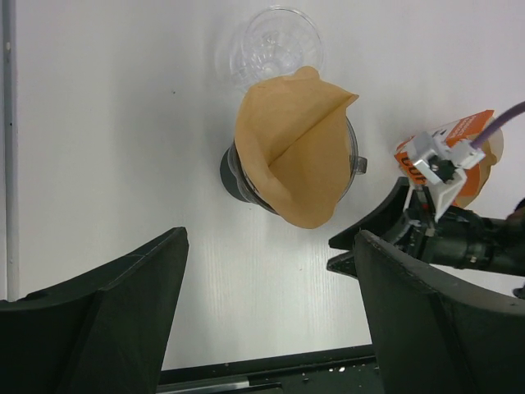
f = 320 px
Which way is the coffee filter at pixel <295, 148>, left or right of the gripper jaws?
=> Right.
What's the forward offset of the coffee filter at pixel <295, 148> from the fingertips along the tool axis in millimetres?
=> Around 140 mm.
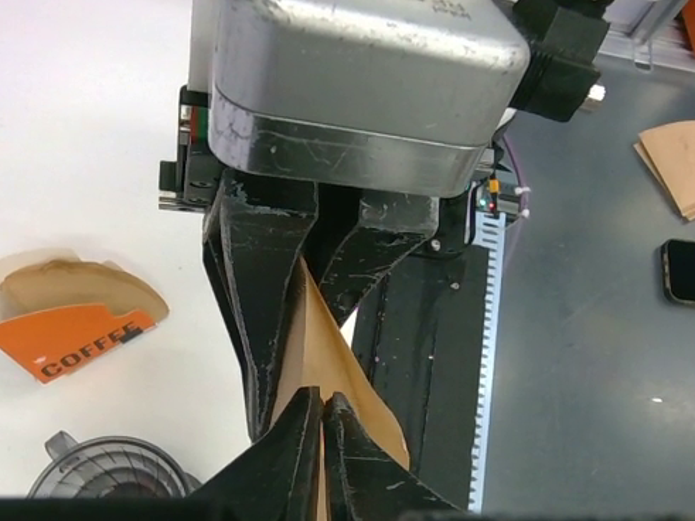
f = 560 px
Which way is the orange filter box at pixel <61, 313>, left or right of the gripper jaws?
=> Left.
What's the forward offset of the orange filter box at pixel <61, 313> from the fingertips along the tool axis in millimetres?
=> Around 237 mm.
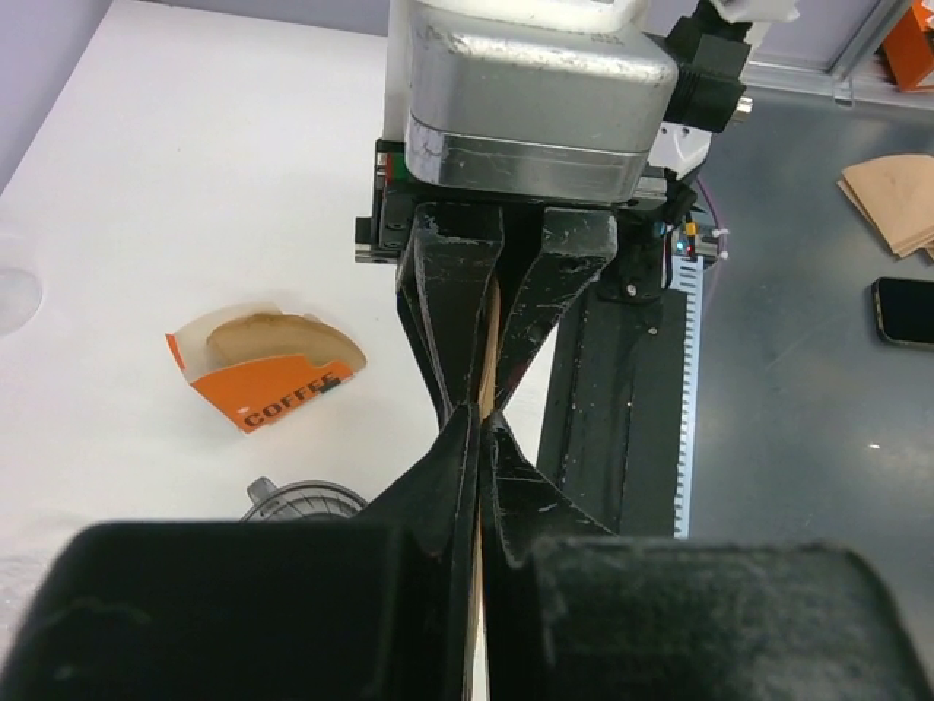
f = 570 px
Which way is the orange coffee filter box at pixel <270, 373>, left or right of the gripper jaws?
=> Left.
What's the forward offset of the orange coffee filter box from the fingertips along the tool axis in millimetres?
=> Around 241 mm.
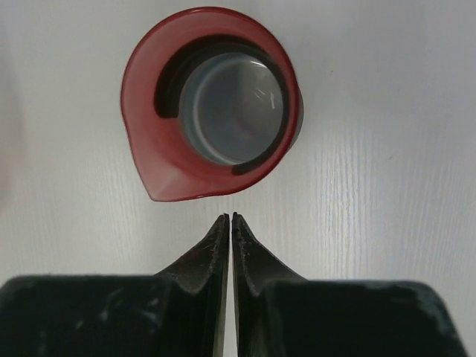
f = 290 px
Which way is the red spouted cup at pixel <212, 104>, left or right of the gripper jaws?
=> Left.
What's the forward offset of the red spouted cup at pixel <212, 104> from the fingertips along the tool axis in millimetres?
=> Around 122 mm.
